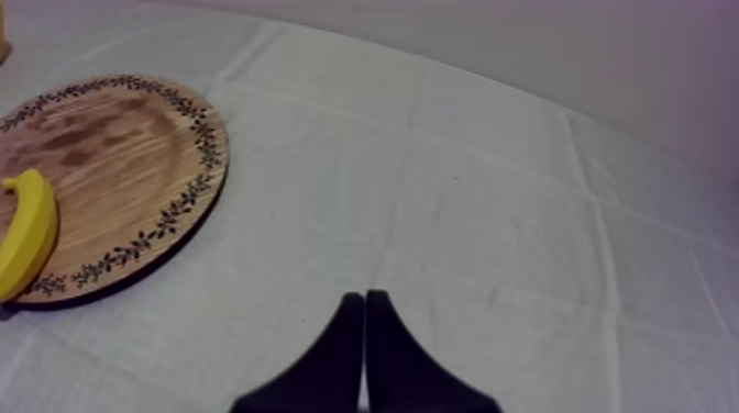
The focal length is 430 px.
- whats closer to the camera the wooden board seen at (110,154) or the spot at pixel (225,93)
A: the spot at pixel (225,93) B: the wooden board seen at (110,154)
- B
- depth check: the spot at pixel (470,156) vs the spot at pixel (594,89), which is farther
A: the spot at pixel (594,89) B: the spot at pixel (470,156)
- A
- What's the camera's distance to the spot at pixel (220,223)?
A: 64 centimeters B: 16 centimeters C: 125 centimeters D: 32 centimeters
- D
